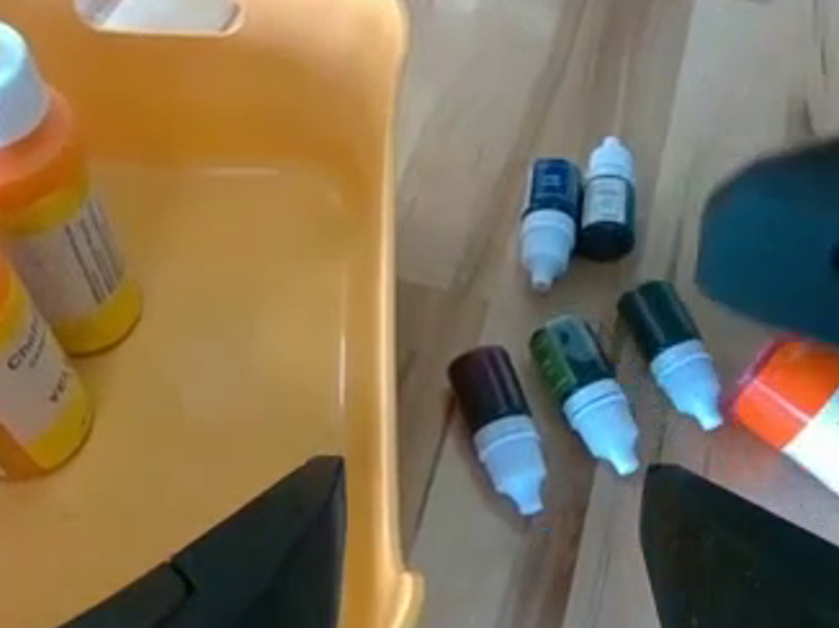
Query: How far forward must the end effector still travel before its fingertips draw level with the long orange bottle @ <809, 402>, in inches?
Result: around 4.5 inches
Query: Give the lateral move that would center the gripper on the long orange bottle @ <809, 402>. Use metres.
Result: right by 0.093 metres
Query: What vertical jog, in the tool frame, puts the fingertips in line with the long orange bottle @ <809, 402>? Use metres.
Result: down by 0.034 metres
